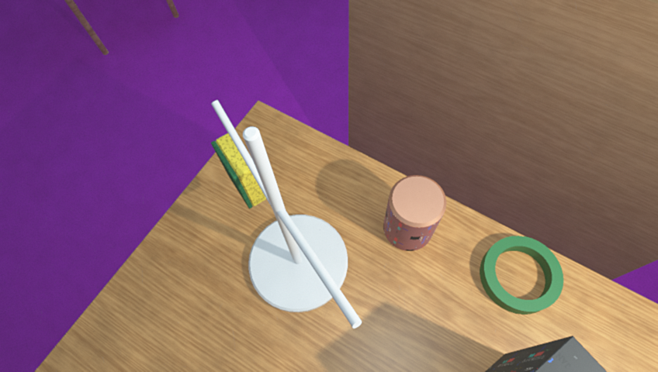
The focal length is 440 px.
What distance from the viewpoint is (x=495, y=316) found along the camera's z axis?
1.995 ft

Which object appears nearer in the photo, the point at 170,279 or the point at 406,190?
the point at 406,190

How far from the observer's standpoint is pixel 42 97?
199.3 cm

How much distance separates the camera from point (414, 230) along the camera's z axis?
56.8 cm

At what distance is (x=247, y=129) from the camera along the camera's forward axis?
33.0cm

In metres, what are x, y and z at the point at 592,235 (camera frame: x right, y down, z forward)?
(0.683, 0.130, 1.143)

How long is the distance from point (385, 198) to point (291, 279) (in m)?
0.19

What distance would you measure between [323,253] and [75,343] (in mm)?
368

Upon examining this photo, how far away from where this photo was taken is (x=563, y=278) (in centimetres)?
62.7

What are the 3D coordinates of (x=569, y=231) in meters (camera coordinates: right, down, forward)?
(0.646, 0.122, 1.181)

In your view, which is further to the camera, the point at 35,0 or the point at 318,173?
the point at 35,0

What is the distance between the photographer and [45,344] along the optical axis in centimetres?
152.6

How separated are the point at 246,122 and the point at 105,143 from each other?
137.2 centimetres

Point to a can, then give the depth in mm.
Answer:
(413, 212), 561 mm

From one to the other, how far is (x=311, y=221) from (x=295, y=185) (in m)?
0.07

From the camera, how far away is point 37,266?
5.412 feet

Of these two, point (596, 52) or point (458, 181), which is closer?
point (596, 52)

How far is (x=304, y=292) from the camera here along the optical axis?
0.62m

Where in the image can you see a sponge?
(238, 170)
